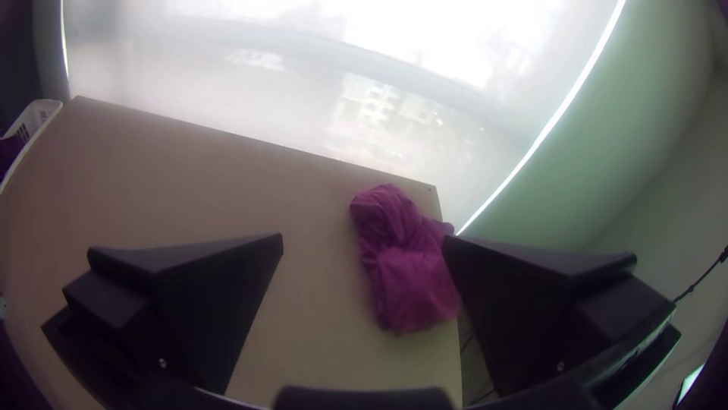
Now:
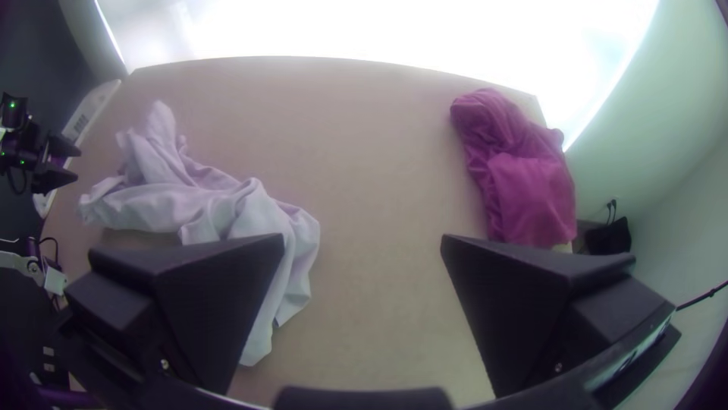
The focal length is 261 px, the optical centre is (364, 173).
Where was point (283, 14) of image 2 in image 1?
[218, 80]
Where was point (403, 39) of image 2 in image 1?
[320, 123]
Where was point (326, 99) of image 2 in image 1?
[244, 183]
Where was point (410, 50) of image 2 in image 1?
[326, 133]
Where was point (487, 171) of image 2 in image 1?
[376, 264]
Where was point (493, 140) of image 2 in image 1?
[386, 235]
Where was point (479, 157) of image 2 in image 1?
[372, 250]
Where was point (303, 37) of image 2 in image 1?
[231, 106]
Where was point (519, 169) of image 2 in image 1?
[404, 264]
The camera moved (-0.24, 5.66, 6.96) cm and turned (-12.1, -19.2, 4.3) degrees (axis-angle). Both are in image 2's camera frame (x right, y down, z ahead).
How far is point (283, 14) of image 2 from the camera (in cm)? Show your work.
Same point in image 1: (218, 80)
Lens distortion: too large to triangulate
Estimated depth: about 59.3 cm
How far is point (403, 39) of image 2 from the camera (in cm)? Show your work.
Same point in image 1: (320, 123)
Lens distortion: too large to triangulate
Estimated depth: about 60.1 cm
